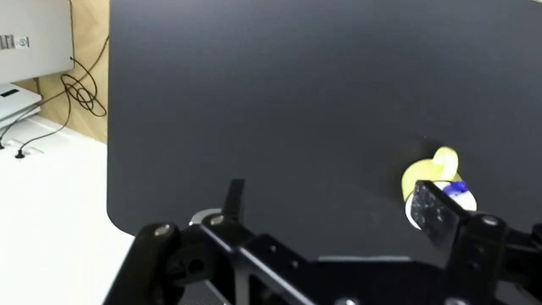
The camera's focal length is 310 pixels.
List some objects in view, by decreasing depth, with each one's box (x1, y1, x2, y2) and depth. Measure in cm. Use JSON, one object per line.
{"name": "black cable", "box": [0, 36, 110, 158], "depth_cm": 169.9}
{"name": "white electronic device", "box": [0, 0, 74, 128], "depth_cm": 139.5}
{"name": "yellow mug", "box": [401, 147, 462, 201], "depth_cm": 46.2}

